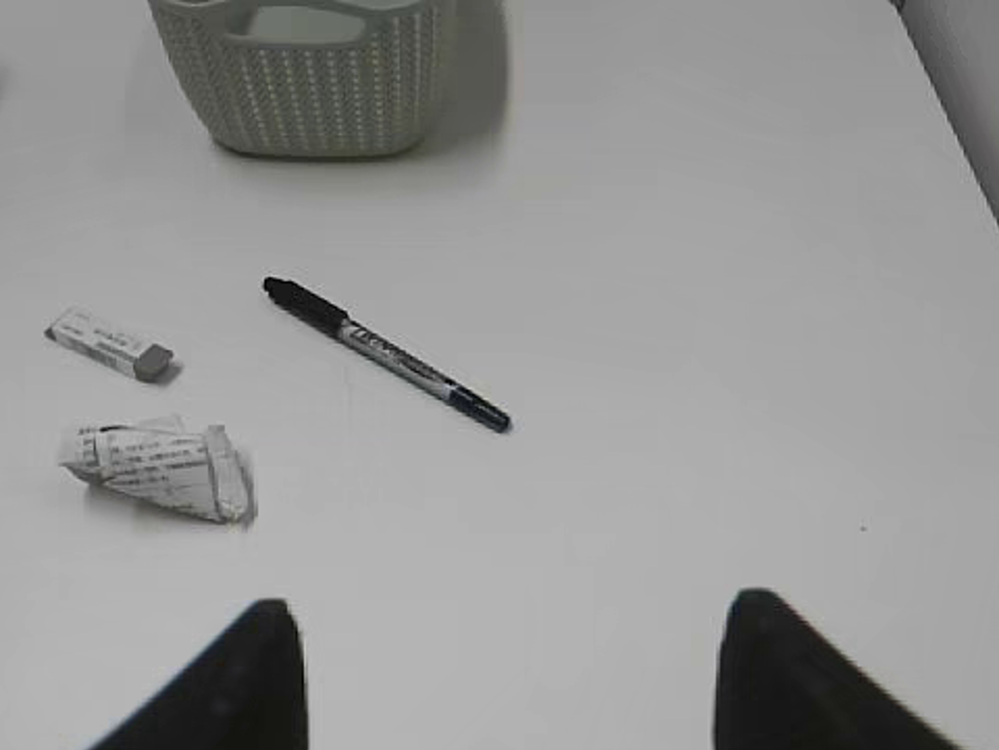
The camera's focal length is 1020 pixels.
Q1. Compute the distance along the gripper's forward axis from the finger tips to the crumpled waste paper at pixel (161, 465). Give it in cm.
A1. Close to 25.4 centimetres.

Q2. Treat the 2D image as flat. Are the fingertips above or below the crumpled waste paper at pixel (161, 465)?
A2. In the 2D image, the fingertips are below the crumpled waste paper at pixel (161, 465).

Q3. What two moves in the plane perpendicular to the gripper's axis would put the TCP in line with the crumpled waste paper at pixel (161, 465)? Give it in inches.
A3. It's 5.1 inches to the left and 3.4 inches down.

